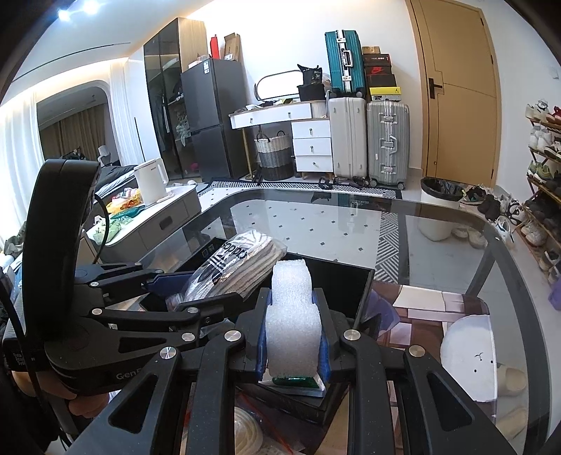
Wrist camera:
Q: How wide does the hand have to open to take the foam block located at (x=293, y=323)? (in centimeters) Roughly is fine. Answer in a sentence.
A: A grasp on the foam block located at (x=293, y=323) requires a jaw opening of about 2 cm.
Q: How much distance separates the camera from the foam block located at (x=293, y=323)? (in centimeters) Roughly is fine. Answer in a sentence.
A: The foam block located at (x=293, y=323) appears at a camera distance of 9 cm.
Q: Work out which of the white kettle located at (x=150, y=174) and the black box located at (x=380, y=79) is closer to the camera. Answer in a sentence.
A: Comparing how far the white kettle located at (x=150, y=174) and the black box located at (x=380, y=79) are from the camera, the nearer is the white kettle.
